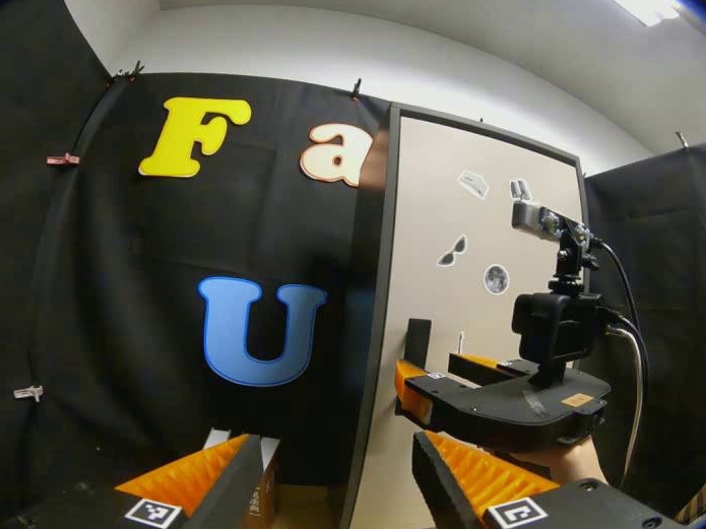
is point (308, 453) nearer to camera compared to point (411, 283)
No.
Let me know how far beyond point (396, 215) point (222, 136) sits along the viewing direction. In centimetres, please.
Roughly 38.3 centimetres.
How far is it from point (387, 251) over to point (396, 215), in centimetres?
Roughly 6.0 centimetres.
